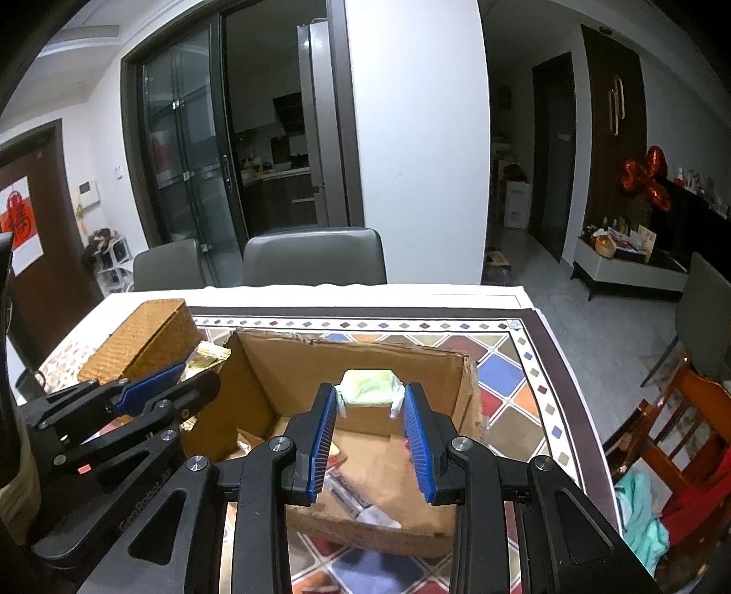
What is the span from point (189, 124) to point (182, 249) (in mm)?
1069

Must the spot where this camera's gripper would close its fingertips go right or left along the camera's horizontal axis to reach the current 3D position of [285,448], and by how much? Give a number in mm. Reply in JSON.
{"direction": "left", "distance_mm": 26}

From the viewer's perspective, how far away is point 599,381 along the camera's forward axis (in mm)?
1126

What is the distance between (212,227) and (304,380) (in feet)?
5.511

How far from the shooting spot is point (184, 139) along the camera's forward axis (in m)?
1.184

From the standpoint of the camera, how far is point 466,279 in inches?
55.38

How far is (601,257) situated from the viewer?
148.4 cm

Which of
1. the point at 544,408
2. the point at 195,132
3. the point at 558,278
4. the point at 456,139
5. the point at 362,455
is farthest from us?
the point at 558,278

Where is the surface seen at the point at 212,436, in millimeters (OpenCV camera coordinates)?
(-152, 118, 224)

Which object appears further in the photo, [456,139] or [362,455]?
[456,139]

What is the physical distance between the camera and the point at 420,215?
1.246 m

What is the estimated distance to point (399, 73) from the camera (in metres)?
0.863

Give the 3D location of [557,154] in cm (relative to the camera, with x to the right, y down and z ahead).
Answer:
(186.9, -160.2, 200.8)

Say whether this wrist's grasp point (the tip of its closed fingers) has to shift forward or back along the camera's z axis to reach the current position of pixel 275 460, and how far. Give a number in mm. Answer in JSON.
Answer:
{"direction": "back", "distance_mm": 61}

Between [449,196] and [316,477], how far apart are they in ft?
4.291

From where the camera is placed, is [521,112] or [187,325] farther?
[521,112]

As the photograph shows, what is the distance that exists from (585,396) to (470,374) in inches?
54.63

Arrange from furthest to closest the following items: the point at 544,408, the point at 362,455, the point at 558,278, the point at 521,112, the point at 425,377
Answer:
the point at 521,112 > the point at 558,278 > the point at 544,408 > the point at 362,455 > the point at 425,377

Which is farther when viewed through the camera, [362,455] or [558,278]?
[558,278]

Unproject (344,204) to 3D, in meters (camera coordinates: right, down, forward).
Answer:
(-0.130, -0.558, 1.357)

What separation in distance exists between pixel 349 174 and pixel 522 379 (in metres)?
1.136

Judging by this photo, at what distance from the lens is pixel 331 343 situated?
0.807ft

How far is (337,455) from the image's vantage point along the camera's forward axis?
0.948 ft

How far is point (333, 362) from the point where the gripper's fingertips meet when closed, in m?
0.132

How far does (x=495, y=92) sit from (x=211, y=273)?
3.874 m

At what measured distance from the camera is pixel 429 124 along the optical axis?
0.990 meters

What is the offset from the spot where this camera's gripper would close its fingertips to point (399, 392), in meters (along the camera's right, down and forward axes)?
(0.012, -0.002, -0.008)
